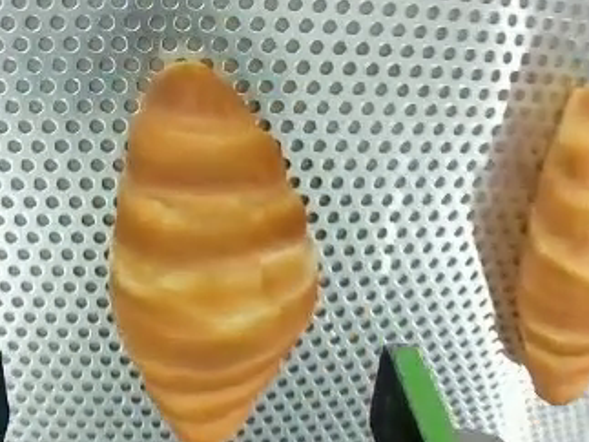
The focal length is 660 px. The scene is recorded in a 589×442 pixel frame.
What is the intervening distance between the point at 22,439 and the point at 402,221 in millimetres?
185

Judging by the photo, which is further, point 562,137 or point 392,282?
point 392,282

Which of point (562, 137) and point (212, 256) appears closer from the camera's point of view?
point (212, 256)

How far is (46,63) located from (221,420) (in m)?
0.140

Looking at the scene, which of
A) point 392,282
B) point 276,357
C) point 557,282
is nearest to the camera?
point 276,357

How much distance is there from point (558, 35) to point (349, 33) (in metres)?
0.085

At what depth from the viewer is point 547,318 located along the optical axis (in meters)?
0.250

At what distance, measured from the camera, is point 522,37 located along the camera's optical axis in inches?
9.04

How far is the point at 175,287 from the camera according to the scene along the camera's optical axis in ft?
0.626

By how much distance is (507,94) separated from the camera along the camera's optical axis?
237mm

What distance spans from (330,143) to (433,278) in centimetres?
7.6

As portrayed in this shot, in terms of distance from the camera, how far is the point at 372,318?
269 millimetres

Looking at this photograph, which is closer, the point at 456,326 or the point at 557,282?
the point at 557,282

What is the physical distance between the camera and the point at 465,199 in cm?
25.5

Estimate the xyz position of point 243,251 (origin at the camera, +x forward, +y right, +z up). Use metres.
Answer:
(0.193, -0.015, -0.009)

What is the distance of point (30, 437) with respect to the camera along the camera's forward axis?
263 millimetres

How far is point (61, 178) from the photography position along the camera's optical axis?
0.709ft

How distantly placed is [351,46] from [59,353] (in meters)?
0.160

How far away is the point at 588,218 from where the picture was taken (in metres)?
0.226

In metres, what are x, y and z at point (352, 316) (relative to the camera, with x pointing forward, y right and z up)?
(0.266, 0.024, -0.039)

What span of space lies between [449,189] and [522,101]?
44mm

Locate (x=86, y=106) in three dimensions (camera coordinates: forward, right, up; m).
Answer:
(0.207, -0.068, 0.037)

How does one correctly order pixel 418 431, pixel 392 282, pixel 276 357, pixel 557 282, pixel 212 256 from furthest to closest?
pixel 392 282, pixel 557 282, pixel 276 357, pixel 212 256, pixel 418 431
